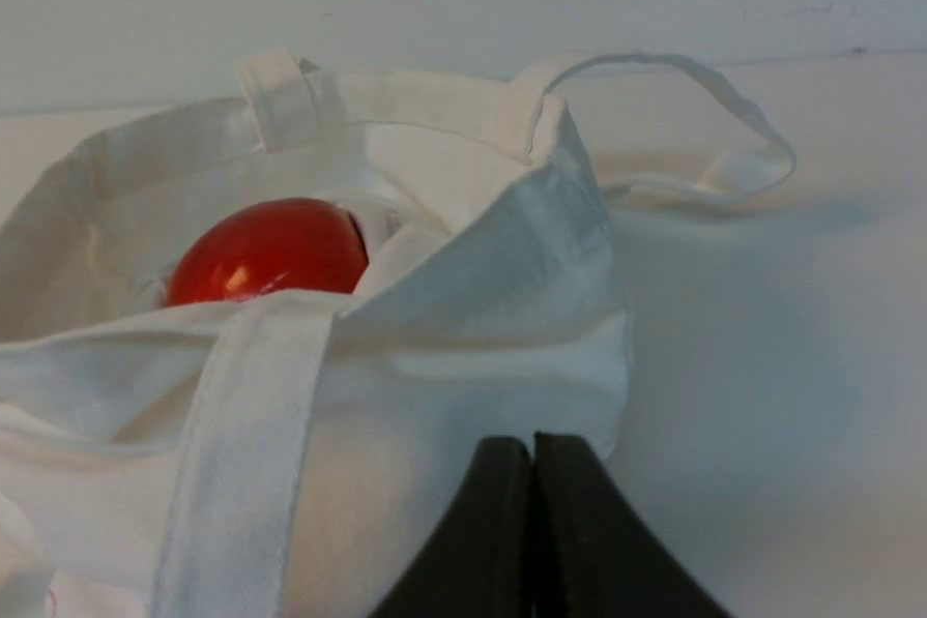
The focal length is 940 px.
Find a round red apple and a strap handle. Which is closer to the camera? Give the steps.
Round red apple: pixel (286, 246), depth ≈ 32.9 cm
Strap handle: pixel (746, 171), depth ≈ 39.8 cm
Comparison: 32.9 < 39.8
Closer: round red apple
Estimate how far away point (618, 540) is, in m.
0.088
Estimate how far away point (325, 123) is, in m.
0.391
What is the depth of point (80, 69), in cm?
58.5
